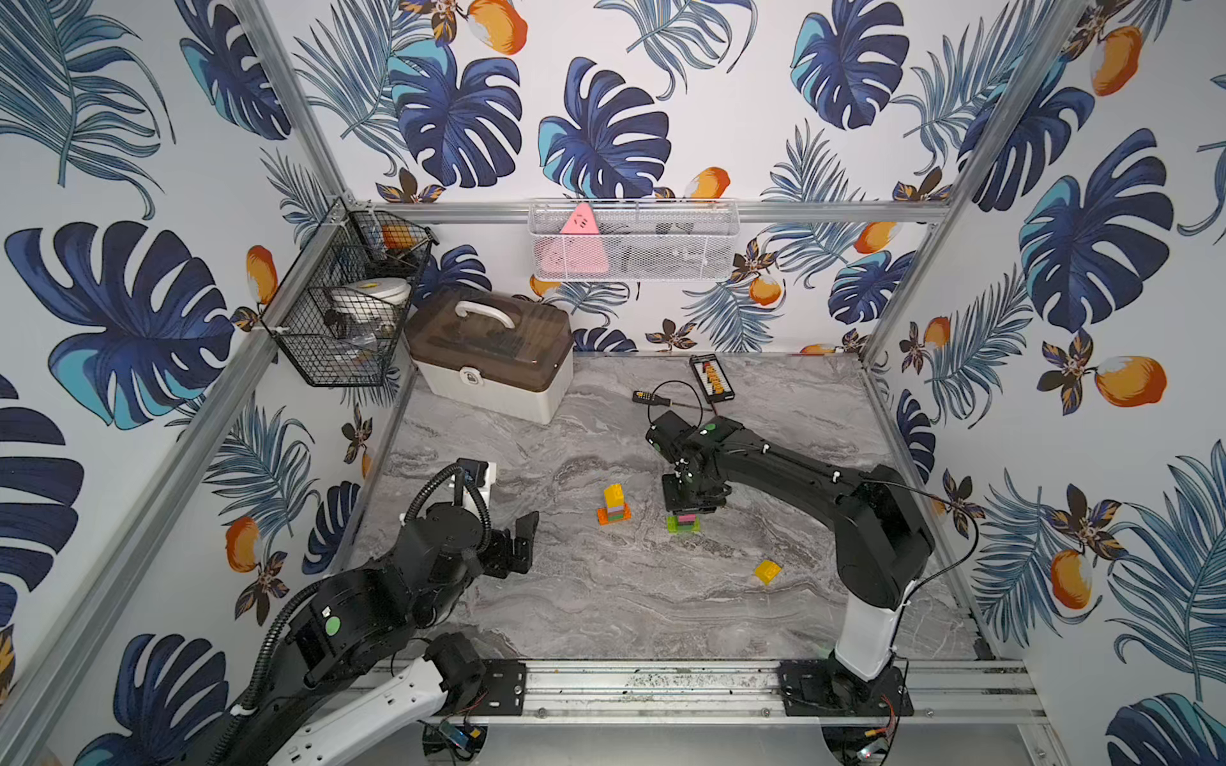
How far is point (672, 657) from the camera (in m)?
0.794
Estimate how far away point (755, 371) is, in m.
1.204
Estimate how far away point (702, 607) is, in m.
0.847
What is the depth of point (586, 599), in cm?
85.3
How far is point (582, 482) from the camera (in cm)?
100.3
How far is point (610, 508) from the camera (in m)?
0.891
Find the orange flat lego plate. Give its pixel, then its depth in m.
(603, 517), 0.941 m
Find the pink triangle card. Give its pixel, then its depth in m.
(577, 251), 0.884 m
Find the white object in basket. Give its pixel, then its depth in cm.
(375, 298), 81.1 cm
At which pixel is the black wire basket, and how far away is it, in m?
(340, 306), 0.815 m
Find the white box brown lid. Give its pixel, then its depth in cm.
(500, 351), 99.5 cm
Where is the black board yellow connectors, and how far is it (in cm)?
(711, 375), 117.0 cm
